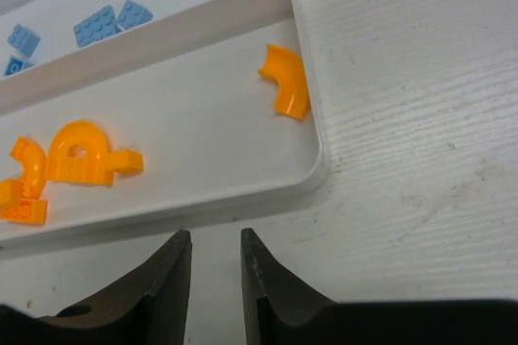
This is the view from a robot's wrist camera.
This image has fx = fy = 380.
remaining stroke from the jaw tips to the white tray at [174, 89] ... 11.2 centimeters
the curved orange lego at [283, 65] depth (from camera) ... 20.0 centimeters
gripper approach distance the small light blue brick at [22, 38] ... 17.1 centimeters
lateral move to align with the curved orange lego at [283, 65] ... right 3.4 centimeters
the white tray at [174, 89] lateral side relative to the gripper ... left
